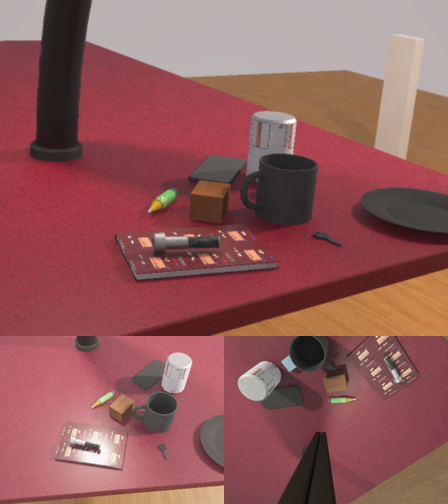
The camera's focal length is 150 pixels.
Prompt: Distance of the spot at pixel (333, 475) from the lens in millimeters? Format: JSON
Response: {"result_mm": 787}

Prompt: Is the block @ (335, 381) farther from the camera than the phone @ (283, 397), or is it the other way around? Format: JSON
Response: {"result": "phone"}

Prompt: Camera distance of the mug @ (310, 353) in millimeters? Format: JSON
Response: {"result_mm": 424}

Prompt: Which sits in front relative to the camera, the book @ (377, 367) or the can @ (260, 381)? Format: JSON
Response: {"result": "can"}

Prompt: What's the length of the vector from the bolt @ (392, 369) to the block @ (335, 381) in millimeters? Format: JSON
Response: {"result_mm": 160}

